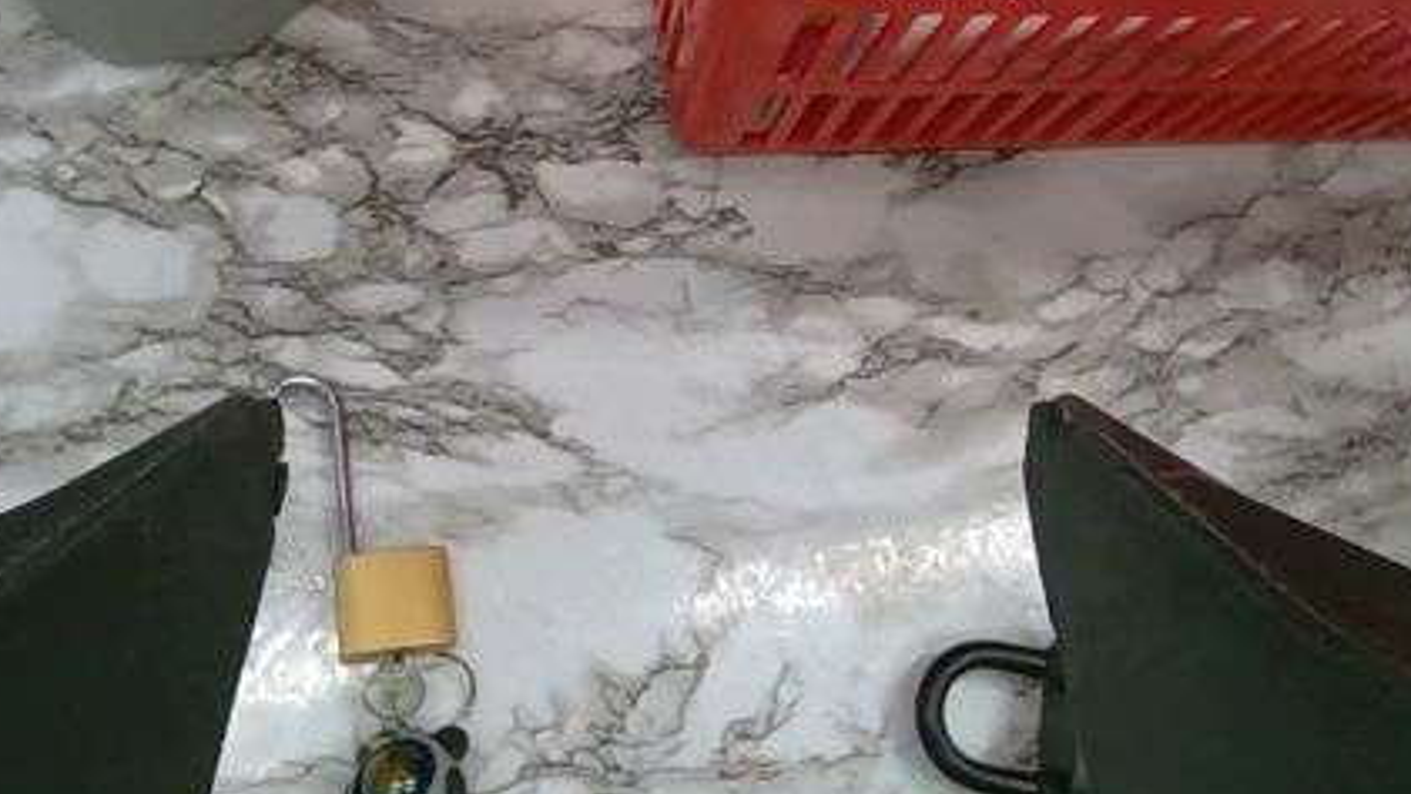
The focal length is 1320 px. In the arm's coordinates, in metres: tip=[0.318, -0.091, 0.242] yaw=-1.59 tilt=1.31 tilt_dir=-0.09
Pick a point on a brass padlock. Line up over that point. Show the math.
Brass padlock: at (397, 608)
Where the gripper would land: (480, 673)
Gap right in the image ≈ -0.023 m
Gap up in the image ≈ 0.015 m
Image right, in the arm's axes = (cos(yaw), sin(yaw)) = (cos(-1.59), sin(-1.59)) = (-0.019, -1.000)
Image up, in the arm's axes = (-sin(yaw), cos(yaw)) = (1.000, -0.019)
Move = gap right × image right + gap up × image up = -0.023 × (-0.019, -1.000) + 0.015 × (1.000, -0.019) = (0.015, 0.023) m
Target = tip + move = (0.318, -0.091) + (0.015, 0.023) = (0.333, -0.068) m
Length of the move = √(0.015² + 0.023²) = 0.027 m
Lined up before the move (within 0.02 m)? 0.027 ≥ 0.02, so no
